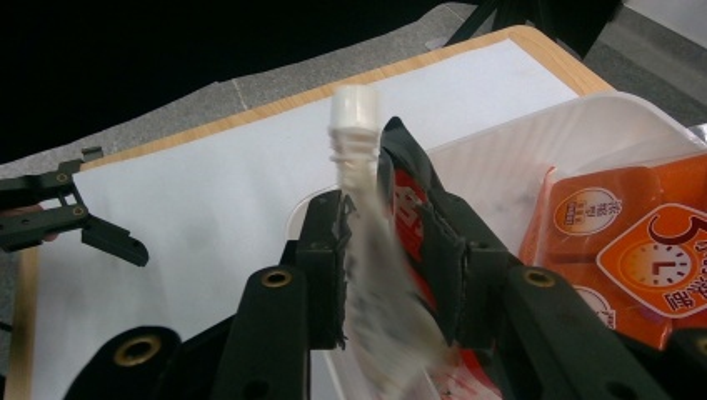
Which one is closer to the lens, pixel [529, 55] or pixel [160, 205], in this image? Answer: Pixel [160, 205]
From where the camera sits, does pixel [621, 315] lie nearer than pixel [516, 130]? Reply YES or NO. Answer: YES
which of pixel [87, 284] and pixel [427, 30] does the camera see from farther away Answer: Pixel [427, 30]
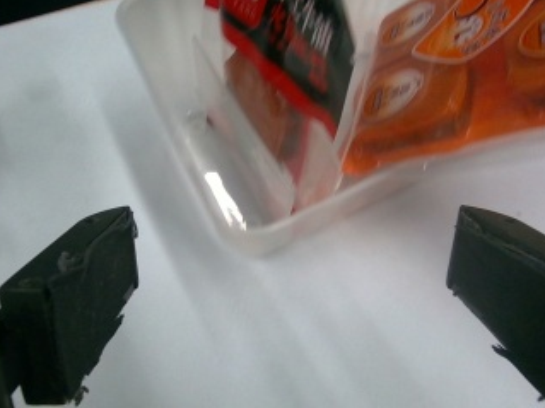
Which one is closer to the lens, pixel [224, 236] or pixel [426, 355], in this image? Answer: Pixel [426, 355]
From where the camera sits, does pixel [405, 120] lie nearer than pixel [122, 110]? Reply YES or NO. Answer: YES
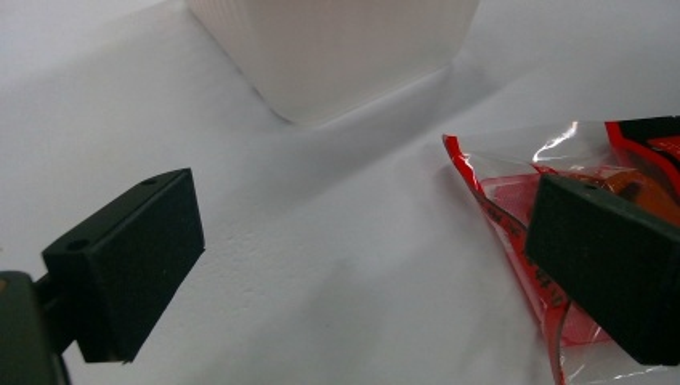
Which one is closer to the lens, pixel [63, 127] or the container at [337, 55], in this image? Answer: The container at [337, 55]
From where the camera sits, does pixel [590, 222] lie nearer than pixel [443, 47]? Reply YES or NO. Answer: YES
